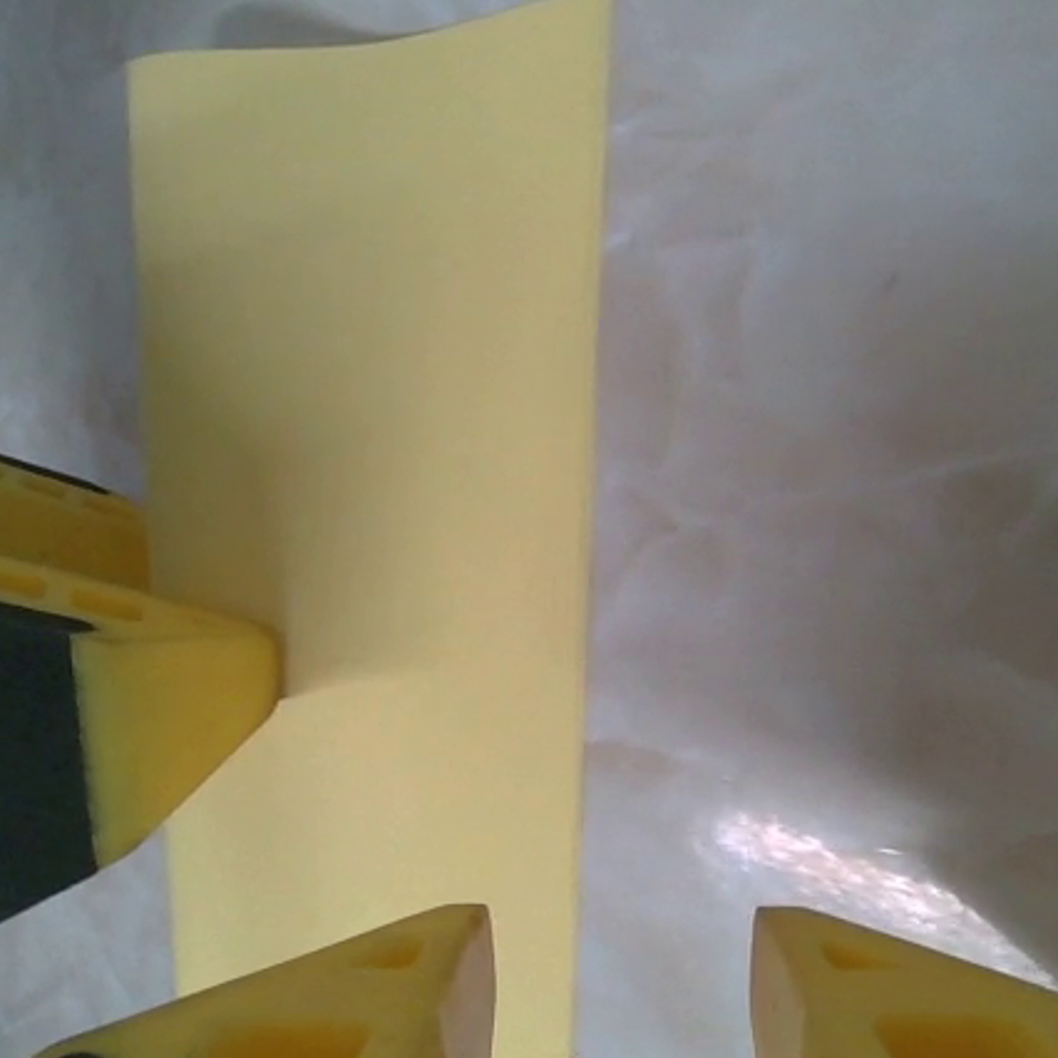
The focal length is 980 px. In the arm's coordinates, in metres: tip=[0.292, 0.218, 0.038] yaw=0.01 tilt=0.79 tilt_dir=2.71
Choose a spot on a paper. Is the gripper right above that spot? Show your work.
Paper: pixel (398, 353)
Spot straight below the gripper: (785, 862)
Gap right in the picture ≈ -0.068 m
Gap up in the picture ≈ 0.063 m
Picture right, in the arm's axes = (cos(yaw), sin(yaw)) = (cos(0.01), sin(0.01)) = (1.000, 0.010)
Picture up, in the arm's axes = (-sin(yaw), cos(yaw)) = (-0.010, 1.000)
Move = gap right · picture right + gap up · picture up = -0.068 · (1.000, 0.010) + 0.063 · (-0.010, 1.000) = (-0.069, 0.062) m
Target = tip + move = (0.292, 0.218) + (-0.069, 0.062) = (0.223, 0.280) m
Distance to move = √((-0.069)² + 0.062²) = 0.093 m
Lined up (within 0.02 m)? 0.093 ≥ 0.02, so no
